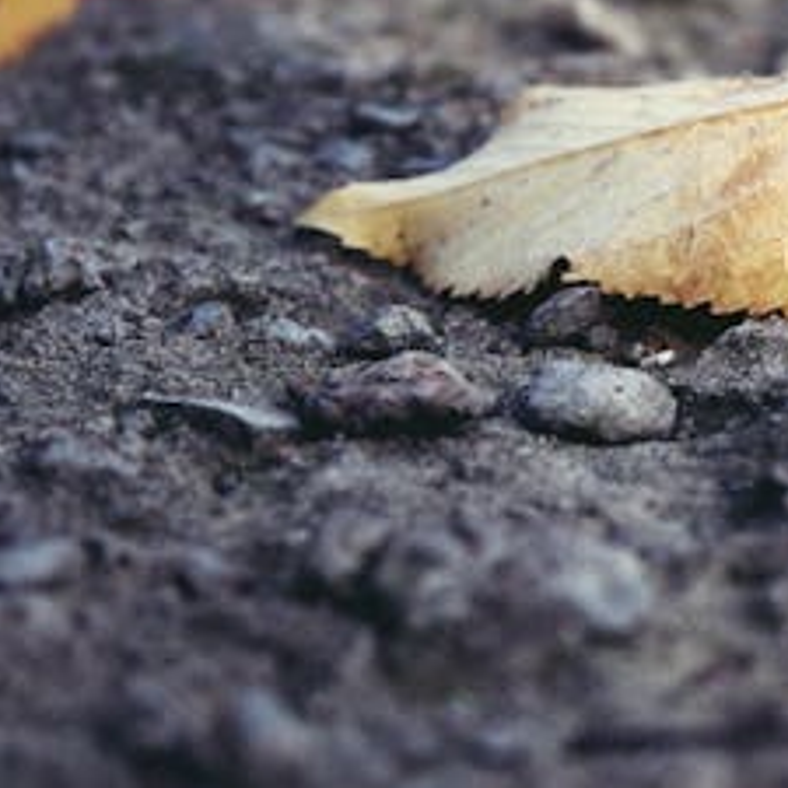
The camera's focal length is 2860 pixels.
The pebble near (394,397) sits 17.1 cm from the camera.
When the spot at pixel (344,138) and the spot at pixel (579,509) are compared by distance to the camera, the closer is the spot at pixel (579,509).
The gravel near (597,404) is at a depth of 17.1 cm.
